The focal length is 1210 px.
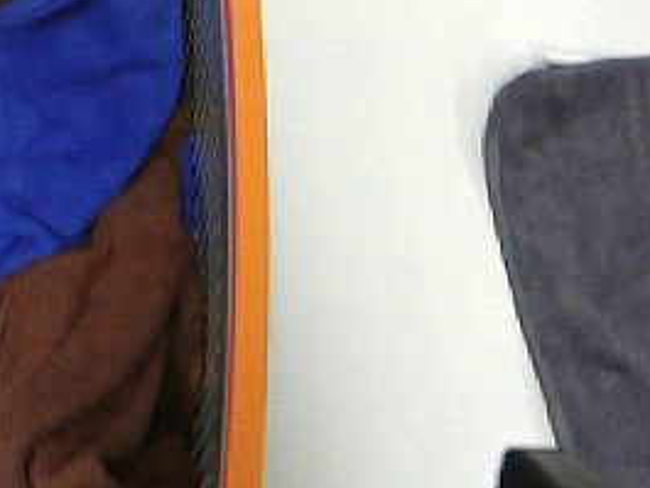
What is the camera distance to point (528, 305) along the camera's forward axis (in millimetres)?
543

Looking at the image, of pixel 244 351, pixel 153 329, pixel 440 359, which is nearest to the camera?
pixel 244 351

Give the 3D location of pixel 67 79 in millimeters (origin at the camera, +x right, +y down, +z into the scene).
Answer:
(-102, -65, 471)

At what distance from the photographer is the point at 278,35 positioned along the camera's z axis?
572mm

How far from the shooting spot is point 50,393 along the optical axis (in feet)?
1.36

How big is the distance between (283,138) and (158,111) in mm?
100

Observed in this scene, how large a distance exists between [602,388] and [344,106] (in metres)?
0.17

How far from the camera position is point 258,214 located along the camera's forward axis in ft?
1.10

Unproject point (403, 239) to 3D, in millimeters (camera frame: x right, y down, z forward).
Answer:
(35, -2, 547)

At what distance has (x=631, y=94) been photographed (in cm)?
58.3

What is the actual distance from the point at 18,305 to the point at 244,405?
0.17 meters

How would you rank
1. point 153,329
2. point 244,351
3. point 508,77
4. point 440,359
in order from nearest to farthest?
point 244,351 < point 153,329 < point 440,359 < point 508,77

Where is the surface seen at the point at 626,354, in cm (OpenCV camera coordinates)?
(12.8, 4.7, 54.1)

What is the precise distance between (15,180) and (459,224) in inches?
7.91

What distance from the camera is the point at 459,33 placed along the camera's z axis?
58.6 cm

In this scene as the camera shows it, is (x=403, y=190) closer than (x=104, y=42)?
No

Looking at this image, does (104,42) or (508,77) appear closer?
(104,42)

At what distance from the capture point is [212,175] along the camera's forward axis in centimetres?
40.8

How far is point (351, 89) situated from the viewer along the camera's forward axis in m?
0.57

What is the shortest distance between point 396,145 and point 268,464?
0.519 ft

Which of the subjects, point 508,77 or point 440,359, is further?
point 508,77

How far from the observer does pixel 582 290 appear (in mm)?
548

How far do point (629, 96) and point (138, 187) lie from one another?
0.806 ft
